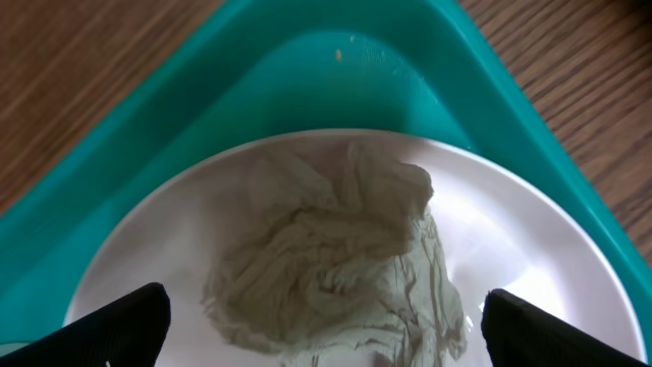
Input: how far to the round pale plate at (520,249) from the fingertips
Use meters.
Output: It's 0.066m.
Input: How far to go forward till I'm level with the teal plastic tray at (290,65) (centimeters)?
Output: 4.5cm along the approach axis.
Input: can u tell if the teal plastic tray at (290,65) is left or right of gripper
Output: The teal plastic tray at (290,65)? left.
